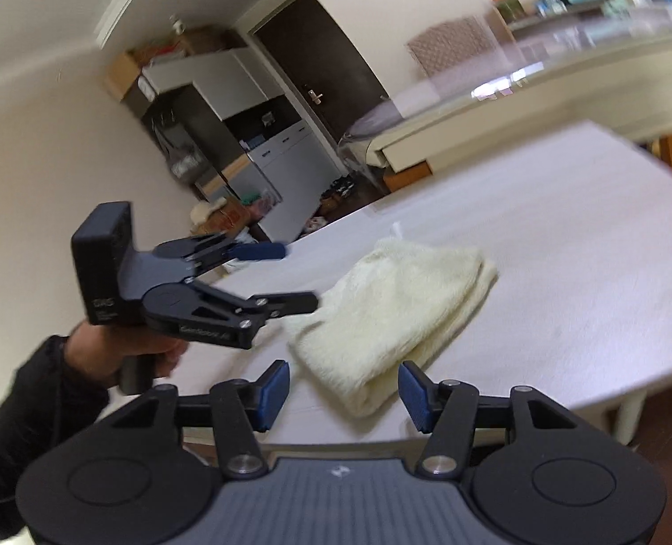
Prompt: What's the camera depth reading for the spot at pixel (131, 366)? I need it in inches. A rough figure will do.
Response: It's about 10 in away.

Prompt: What's the camera depth reading for the spot at pixel (547, 196)? I need it in inches. A rough figure will do.
Response: It's about 9 in away.

Prompt: What's the camera depth reading for the spot at pixel (60, 355)? I need it in inches. A rough figure will do.
Response: It's about 8 in away.

Prompt: What's the camera depth reading for the spot at pixel (184, 296)? I need it in inches. A rough figure will do.
Response: It's about 9 in away.

Prompt: What's the camera depth reading for the spot at pixel (175, 103)? I need it in inches. A rough figure will do.
Response: It's about 87 in away.

